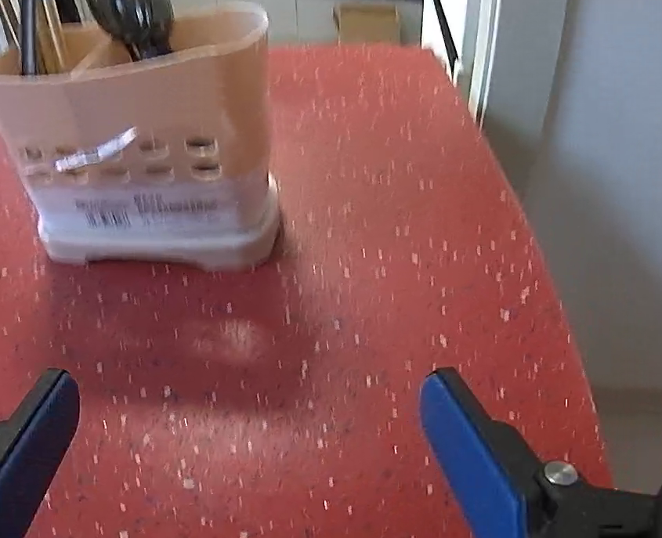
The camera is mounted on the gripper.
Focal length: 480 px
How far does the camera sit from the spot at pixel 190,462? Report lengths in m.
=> Maybe 0.194 m.
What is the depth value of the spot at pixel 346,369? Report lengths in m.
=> Roughly 0.233 m.
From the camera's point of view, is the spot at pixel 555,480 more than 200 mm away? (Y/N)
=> N.
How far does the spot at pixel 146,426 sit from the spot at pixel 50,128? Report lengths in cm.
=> roughly 15.5 cm
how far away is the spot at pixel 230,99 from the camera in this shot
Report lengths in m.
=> The camera is 0.204 m from the spot at pixel 230,99.
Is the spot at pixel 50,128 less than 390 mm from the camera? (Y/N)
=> Y.
